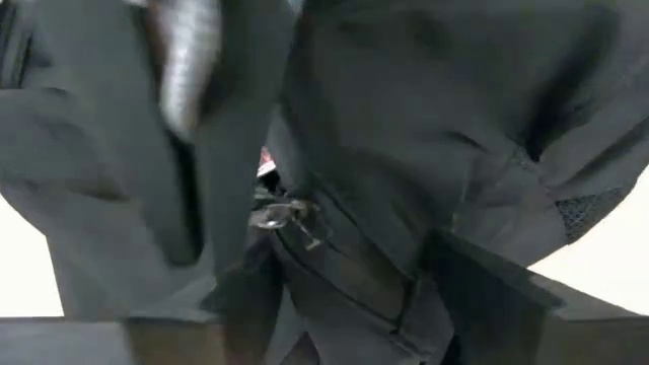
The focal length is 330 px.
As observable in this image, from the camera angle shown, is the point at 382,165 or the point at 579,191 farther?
the point at 579,191

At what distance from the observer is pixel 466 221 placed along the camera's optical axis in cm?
11.0

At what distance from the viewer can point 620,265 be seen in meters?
0.155

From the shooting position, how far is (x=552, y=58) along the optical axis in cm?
10.1

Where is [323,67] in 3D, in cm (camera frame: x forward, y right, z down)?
(8.8, 0.0, -3.1)

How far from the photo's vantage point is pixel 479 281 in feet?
0.253

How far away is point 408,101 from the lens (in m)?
0.097

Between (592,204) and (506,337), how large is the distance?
0.094 m

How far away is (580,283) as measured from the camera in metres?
0.157

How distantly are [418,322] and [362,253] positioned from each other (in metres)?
0.033

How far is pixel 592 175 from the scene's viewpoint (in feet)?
0.401

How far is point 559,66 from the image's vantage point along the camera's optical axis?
10.2 centimetres

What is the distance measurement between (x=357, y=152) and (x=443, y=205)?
34 mm

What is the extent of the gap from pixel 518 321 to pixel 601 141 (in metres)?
0.092

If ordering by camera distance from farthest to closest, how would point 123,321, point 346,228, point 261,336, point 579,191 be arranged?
point 579,191, point 346,228, point 261,336, point 123,321

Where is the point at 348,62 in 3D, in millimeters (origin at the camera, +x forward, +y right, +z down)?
(89, 6, -33)

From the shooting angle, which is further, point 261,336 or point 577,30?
point 577,30

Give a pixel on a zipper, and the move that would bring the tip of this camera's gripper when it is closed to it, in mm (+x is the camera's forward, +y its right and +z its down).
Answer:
(289,219), offset (-17, -21, -9)
